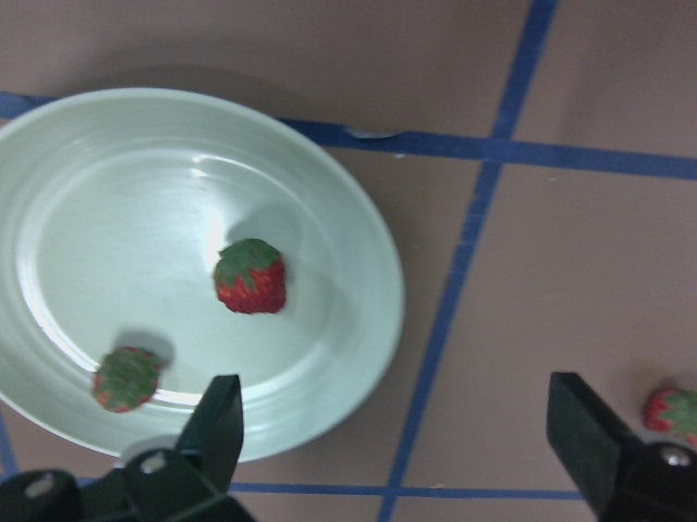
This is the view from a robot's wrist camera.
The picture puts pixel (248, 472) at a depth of 317 millimeters.
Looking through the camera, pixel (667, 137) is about 213 millimeters away.
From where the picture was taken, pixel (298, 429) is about 268 millimeters away.
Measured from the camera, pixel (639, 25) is 189 millimeters away.
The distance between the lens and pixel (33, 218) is 208 millimeters.
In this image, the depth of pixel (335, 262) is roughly 228 millimeters.
